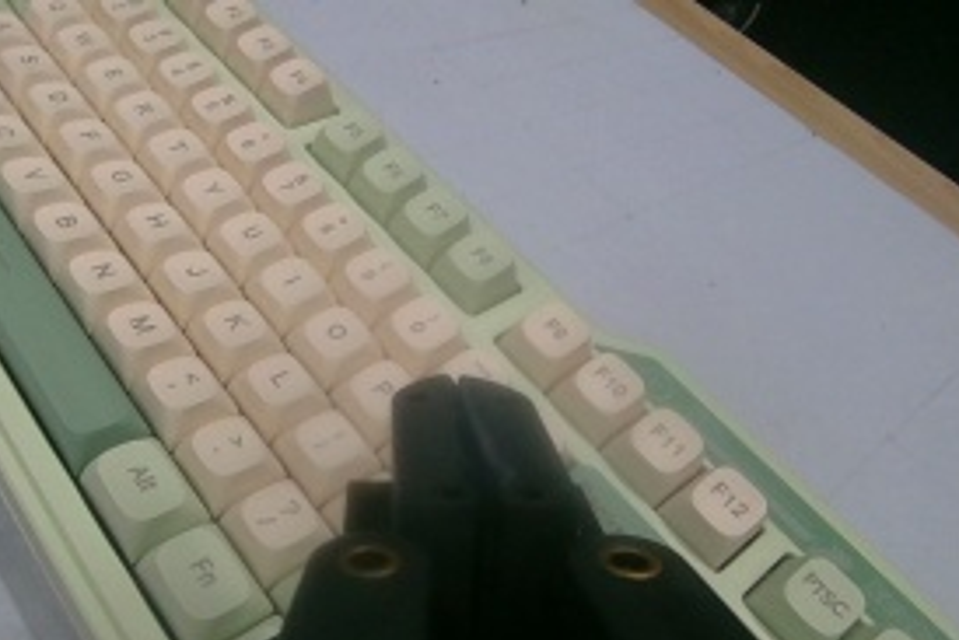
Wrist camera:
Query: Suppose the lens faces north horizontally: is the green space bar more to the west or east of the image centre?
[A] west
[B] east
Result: [A]
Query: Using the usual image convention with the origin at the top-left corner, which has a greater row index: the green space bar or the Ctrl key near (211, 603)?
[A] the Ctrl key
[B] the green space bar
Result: [A]
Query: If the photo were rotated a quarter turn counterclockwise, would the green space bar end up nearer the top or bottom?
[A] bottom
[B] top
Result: [A]
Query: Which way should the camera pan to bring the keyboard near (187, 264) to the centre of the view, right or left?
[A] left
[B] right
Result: [A]
